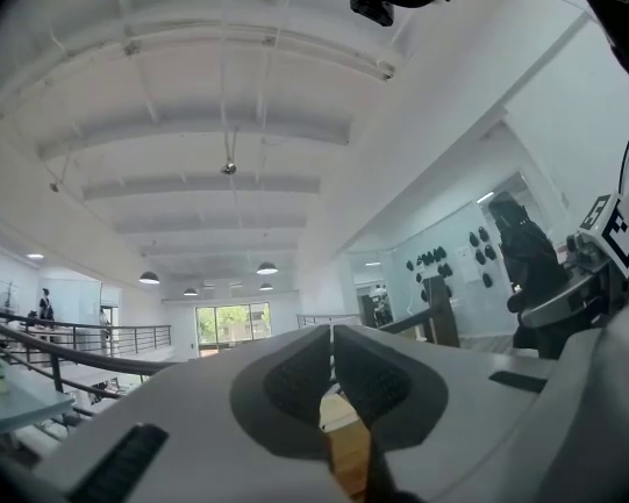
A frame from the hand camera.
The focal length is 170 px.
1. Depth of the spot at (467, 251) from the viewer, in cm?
About 239.1 centimeters
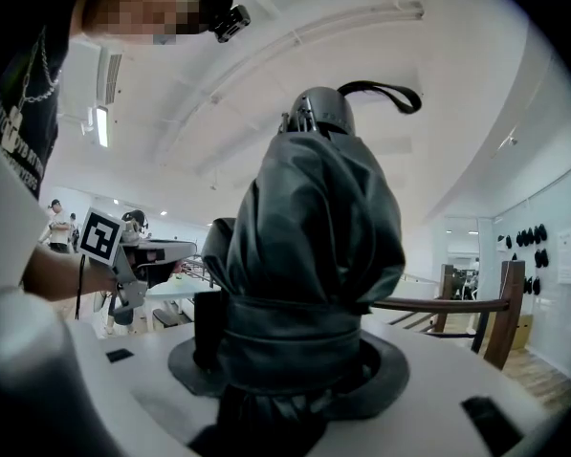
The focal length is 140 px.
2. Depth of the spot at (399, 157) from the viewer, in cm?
About 249.7 centimeters
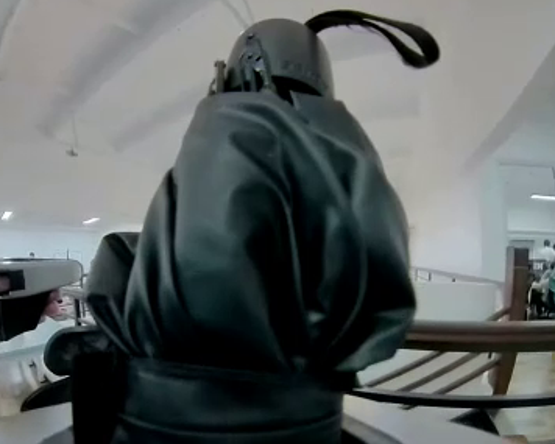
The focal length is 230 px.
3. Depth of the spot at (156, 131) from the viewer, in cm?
About 358.1 centimeters
